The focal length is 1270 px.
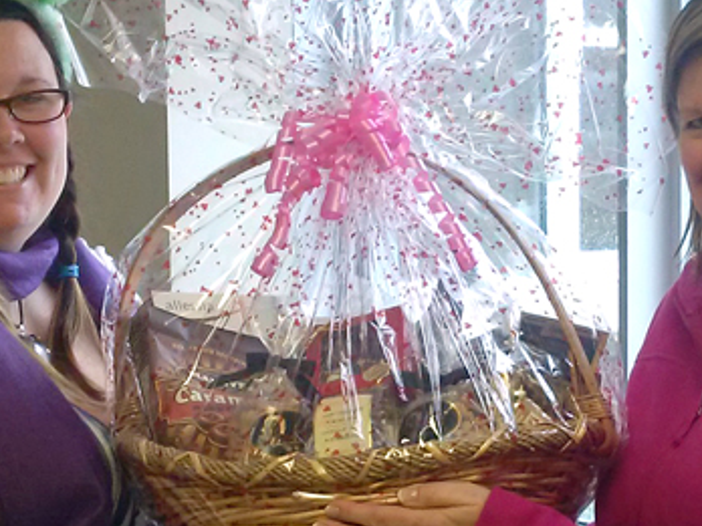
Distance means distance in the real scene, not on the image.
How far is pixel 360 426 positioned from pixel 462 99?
1.14 feet

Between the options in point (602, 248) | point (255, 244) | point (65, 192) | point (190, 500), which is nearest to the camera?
point (190, 500)

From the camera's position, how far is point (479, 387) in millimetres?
1143

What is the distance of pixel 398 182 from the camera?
1.21 m

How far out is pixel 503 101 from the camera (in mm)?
1252

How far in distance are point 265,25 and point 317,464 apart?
44 cm

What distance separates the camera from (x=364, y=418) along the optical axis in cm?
110

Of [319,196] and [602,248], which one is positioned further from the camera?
[602,248]

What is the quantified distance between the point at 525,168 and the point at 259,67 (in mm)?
290

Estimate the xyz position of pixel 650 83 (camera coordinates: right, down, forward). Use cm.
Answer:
(32, -19, 135)

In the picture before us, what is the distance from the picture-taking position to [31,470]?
128 centimetres

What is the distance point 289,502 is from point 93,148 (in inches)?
64.0

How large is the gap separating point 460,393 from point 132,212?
4.81 ft

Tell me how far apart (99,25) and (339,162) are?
1.13 ft

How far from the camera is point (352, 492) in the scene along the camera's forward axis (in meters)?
1.05

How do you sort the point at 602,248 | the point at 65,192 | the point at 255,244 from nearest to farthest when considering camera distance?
the point at 255,244
the point at 65,192
the point at 602,248

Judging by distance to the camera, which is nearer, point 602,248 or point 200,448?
point 200,448

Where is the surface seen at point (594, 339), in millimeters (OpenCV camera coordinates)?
(236, 74, 1222)

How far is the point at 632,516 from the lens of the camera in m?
1.23

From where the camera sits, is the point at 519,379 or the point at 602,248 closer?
the point at 519,379

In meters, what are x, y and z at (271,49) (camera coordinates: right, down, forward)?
(-0.08, -0.21, 1.23)

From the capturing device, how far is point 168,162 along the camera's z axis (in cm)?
236

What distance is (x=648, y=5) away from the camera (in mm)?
2032
